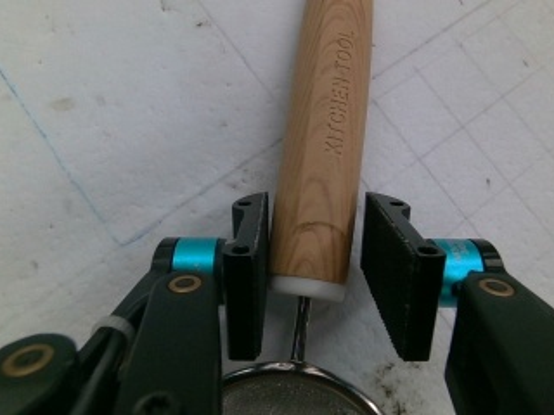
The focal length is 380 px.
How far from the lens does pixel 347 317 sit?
0.109 meters

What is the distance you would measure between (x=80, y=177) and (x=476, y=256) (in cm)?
10.6

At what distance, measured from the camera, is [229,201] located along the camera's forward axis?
0.113 m

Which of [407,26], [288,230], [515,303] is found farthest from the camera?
[407,26]

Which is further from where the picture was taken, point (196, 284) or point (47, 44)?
point (47, 44)

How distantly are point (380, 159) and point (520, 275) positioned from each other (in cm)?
5.6

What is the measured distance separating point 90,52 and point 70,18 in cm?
1.4

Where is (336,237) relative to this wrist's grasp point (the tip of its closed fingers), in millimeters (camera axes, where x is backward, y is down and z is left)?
(30, -1, -3)

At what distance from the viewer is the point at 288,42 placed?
0.125 m

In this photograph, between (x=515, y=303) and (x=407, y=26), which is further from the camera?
(x=407, y=26)

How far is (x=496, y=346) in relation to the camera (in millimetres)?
53

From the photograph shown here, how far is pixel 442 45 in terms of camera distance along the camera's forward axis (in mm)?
129

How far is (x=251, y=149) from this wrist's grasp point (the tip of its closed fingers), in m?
0.032

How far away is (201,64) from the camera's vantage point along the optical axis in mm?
121

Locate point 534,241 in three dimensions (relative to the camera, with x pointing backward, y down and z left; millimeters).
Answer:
(-118, 11, -82)

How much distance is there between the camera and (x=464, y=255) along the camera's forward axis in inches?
2.88

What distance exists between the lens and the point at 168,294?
0.206 feet

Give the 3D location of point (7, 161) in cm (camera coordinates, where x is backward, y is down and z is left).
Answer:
(-11.0, -1.3, 7.9)

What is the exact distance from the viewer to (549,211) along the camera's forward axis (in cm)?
12.0

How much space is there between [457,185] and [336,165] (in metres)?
0.056

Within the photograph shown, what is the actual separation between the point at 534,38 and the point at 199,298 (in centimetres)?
14.7

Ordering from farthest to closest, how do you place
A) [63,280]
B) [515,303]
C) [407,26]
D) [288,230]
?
[407,26] > [63,280] > [288,230] > [515,303]

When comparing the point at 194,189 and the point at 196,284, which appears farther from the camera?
the point at 194,189

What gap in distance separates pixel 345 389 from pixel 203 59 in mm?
104

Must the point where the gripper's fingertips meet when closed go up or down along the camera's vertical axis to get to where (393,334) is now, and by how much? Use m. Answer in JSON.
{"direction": "down", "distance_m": 0.018}

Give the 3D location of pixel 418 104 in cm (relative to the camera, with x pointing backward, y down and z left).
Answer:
(-12.4, -3.4, -4.7)

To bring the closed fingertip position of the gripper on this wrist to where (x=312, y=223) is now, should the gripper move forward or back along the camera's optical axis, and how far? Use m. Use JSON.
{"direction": "back", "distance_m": 0.030}
